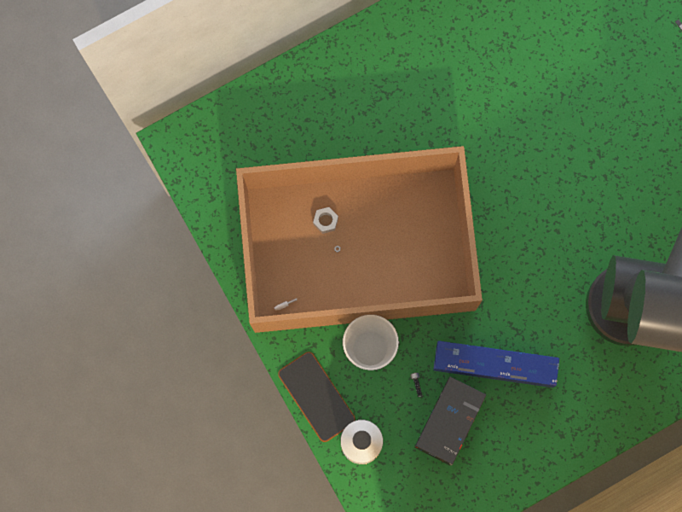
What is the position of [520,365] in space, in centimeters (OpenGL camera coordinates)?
(30.0, -18.3, -222.7)

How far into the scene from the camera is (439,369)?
222.8 centimetres

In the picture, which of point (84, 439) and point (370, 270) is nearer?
point (370, 270)

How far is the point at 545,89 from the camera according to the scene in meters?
2.353

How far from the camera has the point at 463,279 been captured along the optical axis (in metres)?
2.290

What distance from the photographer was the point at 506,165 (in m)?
2.329

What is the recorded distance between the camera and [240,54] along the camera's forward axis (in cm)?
236.5

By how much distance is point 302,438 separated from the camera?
285.0cm

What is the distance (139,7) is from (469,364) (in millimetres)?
793

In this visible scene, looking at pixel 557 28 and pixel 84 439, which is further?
pixel 84 439

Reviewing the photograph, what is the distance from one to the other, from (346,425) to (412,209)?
1.279 ft

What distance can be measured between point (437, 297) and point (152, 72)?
61.5cm

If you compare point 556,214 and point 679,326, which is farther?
point 556,214

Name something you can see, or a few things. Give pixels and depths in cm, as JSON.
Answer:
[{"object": "phone", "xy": [316, 396], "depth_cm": 225.1}, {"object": "bottle", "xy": [361, 442], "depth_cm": 209.3}]

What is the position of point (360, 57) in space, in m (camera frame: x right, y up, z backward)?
(0.034, 0.353, -2.367)

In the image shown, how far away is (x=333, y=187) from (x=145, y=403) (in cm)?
80.9

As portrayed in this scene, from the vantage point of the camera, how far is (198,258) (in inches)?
115.07

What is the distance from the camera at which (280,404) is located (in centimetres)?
286.3
